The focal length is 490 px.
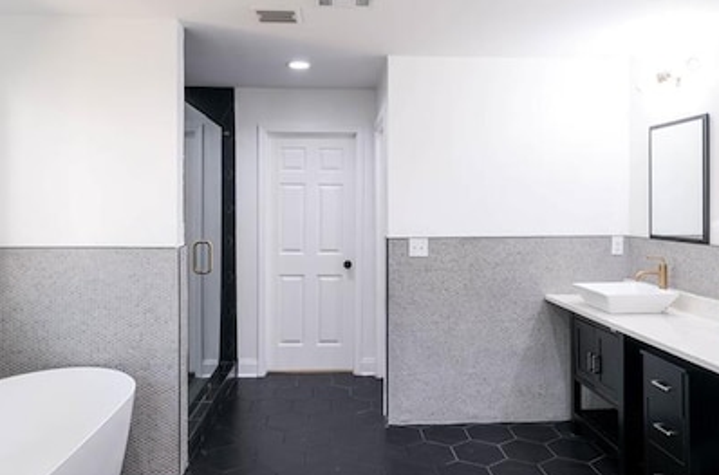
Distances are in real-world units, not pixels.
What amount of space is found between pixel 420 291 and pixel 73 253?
1.97m

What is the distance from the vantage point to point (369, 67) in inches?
132

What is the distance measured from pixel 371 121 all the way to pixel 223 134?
48.1 inches

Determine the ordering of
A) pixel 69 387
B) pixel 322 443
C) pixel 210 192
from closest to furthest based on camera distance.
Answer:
pixel 69 387 → pixel 322 443 → pixel 210 192

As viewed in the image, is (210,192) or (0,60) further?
(210,192)

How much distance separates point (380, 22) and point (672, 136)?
1.78 m

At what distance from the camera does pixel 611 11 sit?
2391 millimetres

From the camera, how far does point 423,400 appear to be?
3.22 meters

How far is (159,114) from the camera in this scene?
8.17ft

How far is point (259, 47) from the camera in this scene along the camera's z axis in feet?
9.51

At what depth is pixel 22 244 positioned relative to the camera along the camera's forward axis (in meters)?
2.50

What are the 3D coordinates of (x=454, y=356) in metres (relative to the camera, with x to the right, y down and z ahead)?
(0.60, 0.75, 3.21)

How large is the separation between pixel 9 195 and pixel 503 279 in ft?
9.26

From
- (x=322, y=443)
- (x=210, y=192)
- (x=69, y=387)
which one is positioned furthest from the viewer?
(x=210, y=192)

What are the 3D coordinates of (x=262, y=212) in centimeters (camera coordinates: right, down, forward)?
(-80, -22, 407)

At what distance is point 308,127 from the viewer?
4.00 meters

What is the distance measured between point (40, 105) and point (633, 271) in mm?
3538

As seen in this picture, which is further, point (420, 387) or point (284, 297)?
point (284, 297)

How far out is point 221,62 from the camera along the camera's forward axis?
3.21 meters

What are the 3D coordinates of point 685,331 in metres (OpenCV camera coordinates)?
(1.49, 0.42, 2.30)

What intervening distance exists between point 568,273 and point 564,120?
3.26 ft

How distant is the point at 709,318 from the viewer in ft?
8.34

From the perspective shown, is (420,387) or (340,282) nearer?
(420,387)
